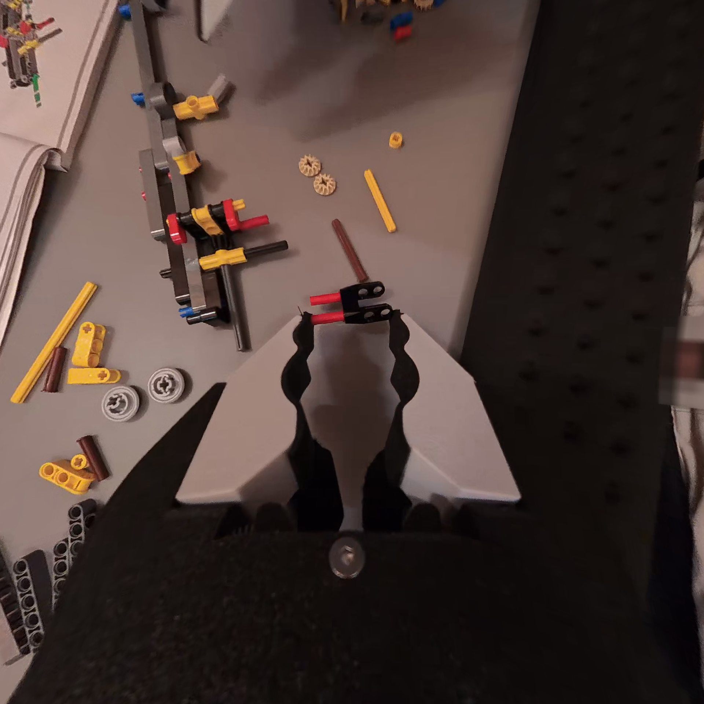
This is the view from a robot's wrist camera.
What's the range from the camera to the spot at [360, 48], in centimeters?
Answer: About 18.5 cm.
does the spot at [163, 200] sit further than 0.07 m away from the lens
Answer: Yes.
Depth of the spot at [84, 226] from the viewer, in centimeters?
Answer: About 16.9 cm.
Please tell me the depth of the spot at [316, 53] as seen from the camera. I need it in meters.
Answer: About 0.185 m.
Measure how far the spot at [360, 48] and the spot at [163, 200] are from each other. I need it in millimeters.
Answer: About 154 mm.
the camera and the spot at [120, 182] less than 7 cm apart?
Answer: No.
